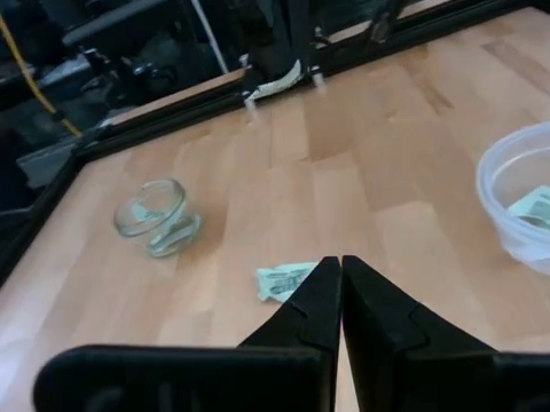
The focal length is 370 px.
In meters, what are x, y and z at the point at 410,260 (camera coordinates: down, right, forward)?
(0.039, 0.098, 0.261)

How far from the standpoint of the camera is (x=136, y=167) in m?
0.553

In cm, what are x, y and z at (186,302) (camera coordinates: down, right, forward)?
(8.1, -7.4, 31.4)

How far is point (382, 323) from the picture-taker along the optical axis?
6.5 cm

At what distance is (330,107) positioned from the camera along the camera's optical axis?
471 millimetres

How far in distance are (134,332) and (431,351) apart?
0.303 metres

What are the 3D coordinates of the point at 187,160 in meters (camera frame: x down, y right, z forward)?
(-0.061, -0.118, 0.509)

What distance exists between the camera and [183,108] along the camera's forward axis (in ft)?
2.047

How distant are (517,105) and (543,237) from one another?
21.8cm

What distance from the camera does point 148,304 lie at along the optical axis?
329 mm

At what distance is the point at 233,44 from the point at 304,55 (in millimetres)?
658

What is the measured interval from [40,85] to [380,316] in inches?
85.78

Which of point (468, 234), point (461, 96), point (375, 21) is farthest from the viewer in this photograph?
point (375, 21)

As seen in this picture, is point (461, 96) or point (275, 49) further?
point (275, 49)

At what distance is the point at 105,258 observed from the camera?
0.407m

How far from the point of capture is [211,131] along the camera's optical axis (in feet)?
1.808

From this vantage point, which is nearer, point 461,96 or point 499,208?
point 499,208

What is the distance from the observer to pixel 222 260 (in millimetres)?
336

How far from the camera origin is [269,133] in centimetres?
47.9

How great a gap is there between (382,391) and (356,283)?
0.025 m

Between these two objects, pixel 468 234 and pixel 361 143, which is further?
pixel 361 143

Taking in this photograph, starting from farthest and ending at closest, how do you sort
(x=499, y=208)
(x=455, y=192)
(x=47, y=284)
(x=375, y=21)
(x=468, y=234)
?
(x=375, y=21) → (x=47, y=284) → (x=455, y=192) → (x=468, y=234) → (x=499, y=208)
